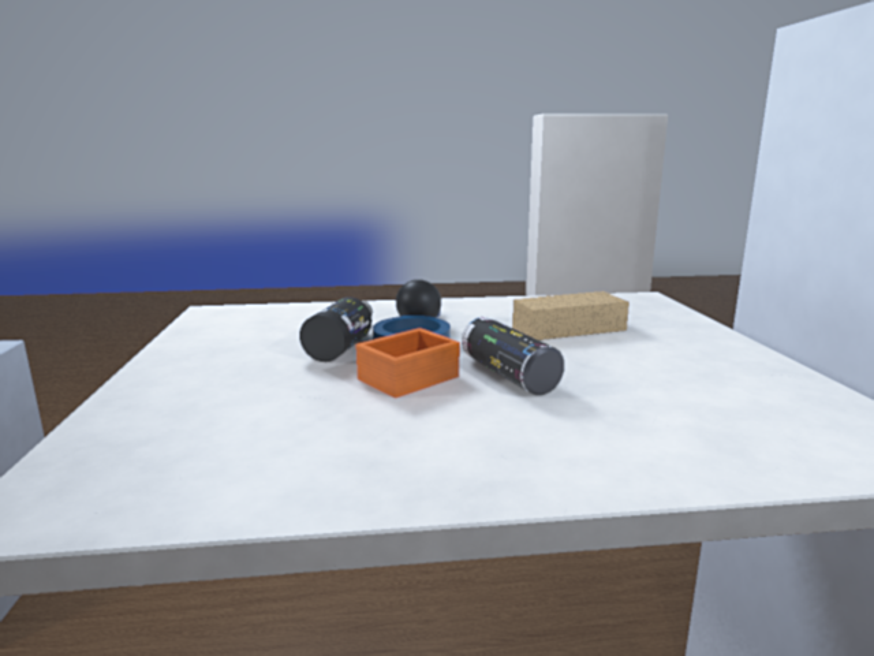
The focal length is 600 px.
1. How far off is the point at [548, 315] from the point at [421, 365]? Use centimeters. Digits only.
23.5
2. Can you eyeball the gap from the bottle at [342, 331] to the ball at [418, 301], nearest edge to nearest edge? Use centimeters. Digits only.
3.7
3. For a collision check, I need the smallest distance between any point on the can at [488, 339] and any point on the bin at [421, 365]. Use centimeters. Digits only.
2.5
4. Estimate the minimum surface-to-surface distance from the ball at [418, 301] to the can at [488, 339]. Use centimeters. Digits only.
12.6
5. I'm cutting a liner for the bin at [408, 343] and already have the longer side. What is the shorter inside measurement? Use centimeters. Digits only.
5.7
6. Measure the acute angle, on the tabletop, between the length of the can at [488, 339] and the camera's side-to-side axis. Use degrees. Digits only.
63
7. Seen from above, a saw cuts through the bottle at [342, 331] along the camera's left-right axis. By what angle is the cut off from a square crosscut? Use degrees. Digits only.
15
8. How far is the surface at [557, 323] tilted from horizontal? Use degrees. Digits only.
90
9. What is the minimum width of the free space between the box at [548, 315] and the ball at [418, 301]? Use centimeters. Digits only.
10.0
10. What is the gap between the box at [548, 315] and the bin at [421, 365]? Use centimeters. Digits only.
15.9
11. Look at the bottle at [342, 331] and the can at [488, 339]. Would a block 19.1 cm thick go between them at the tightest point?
no
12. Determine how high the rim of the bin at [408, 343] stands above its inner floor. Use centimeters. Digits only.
3.5
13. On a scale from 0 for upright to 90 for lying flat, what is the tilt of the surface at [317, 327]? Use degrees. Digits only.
0
